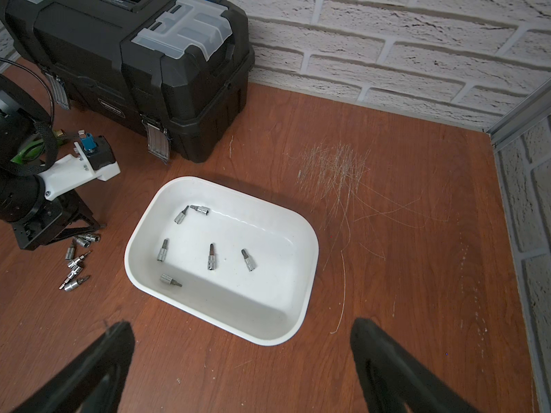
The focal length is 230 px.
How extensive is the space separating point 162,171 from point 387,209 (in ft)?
1.344

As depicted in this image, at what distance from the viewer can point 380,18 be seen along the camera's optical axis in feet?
1.403

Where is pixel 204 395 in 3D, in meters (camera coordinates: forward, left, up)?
(0.289, 0.093, -0.227)

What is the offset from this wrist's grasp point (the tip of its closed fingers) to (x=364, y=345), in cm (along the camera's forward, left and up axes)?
(0.5, -4.8, -0.3)

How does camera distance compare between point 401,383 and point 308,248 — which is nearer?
point 401,383

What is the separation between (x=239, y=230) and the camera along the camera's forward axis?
14.86 inches

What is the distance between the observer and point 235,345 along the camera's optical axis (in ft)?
1.037

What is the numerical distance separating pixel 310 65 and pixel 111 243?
1.676ft

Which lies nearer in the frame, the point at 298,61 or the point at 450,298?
the point at 450,298

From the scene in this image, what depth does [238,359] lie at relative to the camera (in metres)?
0.311

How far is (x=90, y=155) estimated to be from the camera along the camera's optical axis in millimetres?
255

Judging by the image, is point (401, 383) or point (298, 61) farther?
point (298, 61)

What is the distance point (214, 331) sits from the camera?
0.318 metres

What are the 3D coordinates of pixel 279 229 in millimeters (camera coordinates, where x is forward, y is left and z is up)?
(373, -3, -34)

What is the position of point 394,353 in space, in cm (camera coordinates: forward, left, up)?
(8.3, -3.8, -4.5)

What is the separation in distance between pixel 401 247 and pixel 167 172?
0.419 meters

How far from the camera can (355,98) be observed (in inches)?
21.88

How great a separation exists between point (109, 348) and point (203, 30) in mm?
368

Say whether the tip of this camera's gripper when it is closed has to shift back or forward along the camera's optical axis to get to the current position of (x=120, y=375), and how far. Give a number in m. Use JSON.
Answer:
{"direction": "back", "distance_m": 0.017}

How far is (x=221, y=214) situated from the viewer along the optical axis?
1.263 ft

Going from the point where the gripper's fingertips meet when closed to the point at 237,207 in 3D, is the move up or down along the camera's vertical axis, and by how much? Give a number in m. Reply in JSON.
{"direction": "up", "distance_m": 0.048}

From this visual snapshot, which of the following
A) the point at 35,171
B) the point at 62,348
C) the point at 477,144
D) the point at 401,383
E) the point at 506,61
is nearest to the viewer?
the point at 401,383

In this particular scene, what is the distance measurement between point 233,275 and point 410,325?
260mm

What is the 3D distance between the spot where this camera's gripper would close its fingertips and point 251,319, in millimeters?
251

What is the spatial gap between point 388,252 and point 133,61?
46.0 centimetres

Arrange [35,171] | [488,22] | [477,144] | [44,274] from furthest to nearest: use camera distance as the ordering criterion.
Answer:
[477,144] > [488,22] > [44,274] > [35,171]

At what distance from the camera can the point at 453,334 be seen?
36.3 centimetres
